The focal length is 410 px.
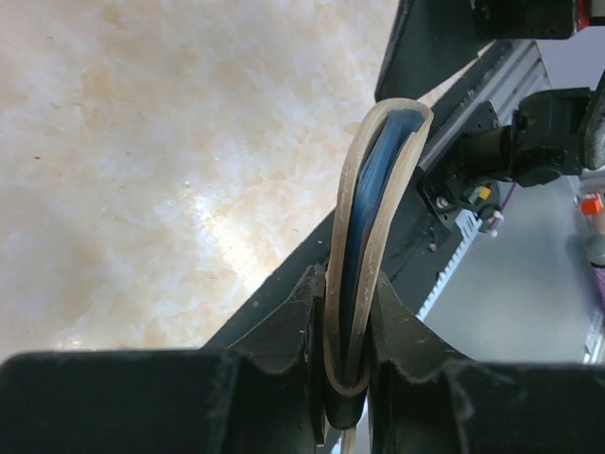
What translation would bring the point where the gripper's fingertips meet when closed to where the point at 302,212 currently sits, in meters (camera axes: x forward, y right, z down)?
(0.209, -0.015, -0.032)

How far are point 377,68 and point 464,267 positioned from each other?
0.256m

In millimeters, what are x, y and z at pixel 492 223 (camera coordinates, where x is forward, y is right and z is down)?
(523, 254, -5)

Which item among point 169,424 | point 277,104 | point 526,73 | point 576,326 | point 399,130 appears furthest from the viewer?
point 576,326

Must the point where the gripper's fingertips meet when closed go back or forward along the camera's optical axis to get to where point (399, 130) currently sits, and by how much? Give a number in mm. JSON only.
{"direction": "back", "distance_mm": 53}

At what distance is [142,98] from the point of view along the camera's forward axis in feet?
0.940

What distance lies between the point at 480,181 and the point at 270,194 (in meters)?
0.269

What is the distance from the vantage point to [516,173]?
1.340ft

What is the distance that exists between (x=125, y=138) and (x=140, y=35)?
0.238 feet

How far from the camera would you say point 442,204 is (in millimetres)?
451

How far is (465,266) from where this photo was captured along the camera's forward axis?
1.603ft

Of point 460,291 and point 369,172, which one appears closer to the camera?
point 369,172

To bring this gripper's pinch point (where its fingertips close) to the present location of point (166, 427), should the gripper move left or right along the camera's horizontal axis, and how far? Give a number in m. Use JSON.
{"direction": "left", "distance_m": 0.027}

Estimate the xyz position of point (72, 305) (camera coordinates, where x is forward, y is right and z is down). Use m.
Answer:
(0.259, -0.137, 0.047)

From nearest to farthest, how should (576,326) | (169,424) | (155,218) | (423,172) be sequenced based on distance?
(169,424), (155,218), (423,172), (576,326)

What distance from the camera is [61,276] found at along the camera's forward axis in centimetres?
25.6

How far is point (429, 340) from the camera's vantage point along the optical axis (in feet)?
0.263

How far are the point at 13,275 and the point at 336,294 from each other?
22.3 cm

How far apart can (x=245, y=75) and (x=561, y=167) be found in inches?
12.13

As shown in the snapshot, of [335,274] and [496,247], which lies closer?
[335,274]

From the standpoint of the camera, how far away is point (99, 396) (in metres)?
0.033

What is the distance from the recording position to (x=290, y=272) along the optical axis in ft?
1.152

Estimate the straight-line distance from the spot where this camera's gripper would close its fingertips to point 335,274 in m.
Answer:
0.052

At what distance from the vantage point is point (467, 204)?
479 mm

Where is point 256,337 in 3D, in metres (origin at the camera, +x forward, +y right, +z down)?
(0.086, -0.009, 0.023)

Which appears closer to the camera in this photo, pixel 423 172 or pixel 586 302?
pixel 423 172

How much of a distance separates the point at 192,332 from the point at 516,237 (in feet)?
1.563
